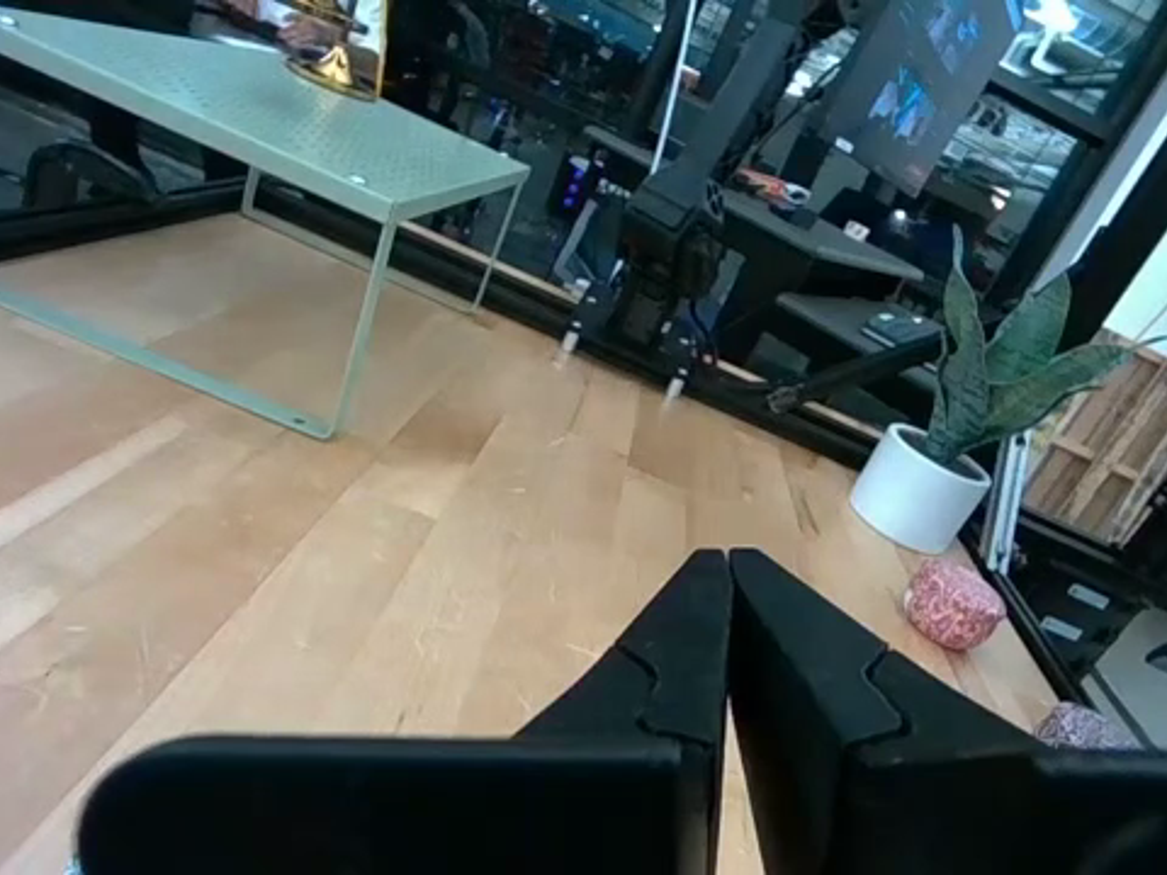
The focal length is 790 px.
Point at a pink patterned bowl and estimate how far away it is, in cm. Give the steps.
Pixel: (951, 606)
Endpoints: (915, 578), (991, 635)
Size in the image = sqrt((991 - 915)**2 + (635 - 578)**2) = 95 px
Actual size ~ 6.1 cm
Depth = focal length * actual size / size in the image = 790 * 6.1 / 95 = 50.7 cm
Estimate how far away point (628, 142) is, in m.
1.26
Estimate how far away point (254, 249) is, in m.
0.62
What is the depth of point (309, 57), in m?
0.57
